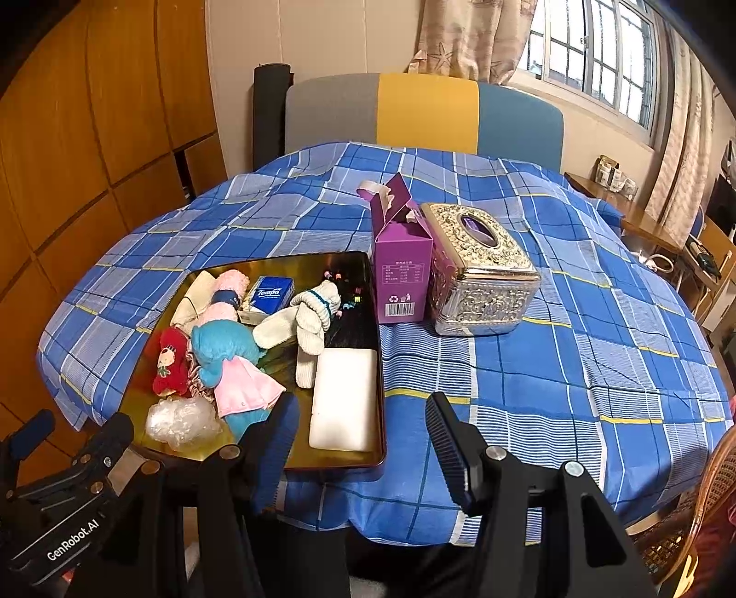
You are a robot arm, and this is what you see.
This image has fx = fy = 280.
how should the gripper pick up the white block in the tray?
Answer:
grip opposite sides, squeeze lightly
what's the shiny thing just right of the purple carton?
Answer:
It's an ornate metallic box with an oval opening on top, likely a tissue box.
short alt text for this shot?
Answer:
Gripper facing a tray of soft toys on blue plaid fabric
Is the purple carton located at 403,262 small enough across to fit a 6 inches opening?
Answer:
yep
